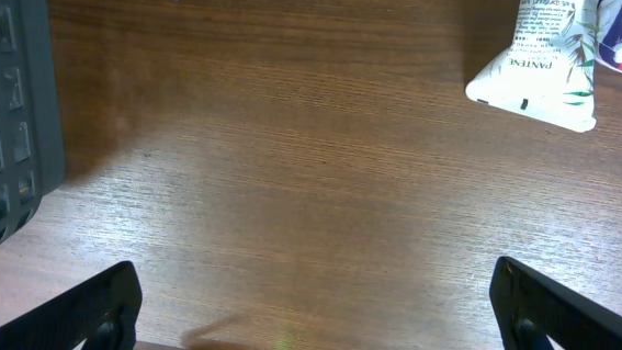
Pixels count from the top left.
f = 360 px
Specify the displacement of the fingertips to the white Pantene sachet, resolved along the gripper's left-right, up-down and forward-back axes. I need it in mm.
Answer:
right: 126, up: 20 and forward: 131
